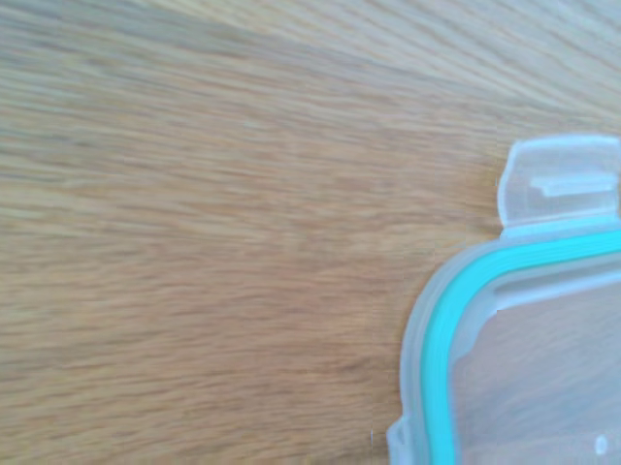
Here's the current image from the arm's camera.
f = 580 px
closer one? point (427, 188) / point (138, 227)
Point (138, 227)
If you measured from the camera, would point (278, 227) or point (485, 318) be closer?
Point (278, 227)
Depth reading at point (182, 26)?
Roughly 5.0 inches
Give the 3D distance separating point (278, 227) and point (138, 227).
Roughly 1.3 inches
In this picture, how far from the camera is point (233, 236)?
Roughly 5.1 inches
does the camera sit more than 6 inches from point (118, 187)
No
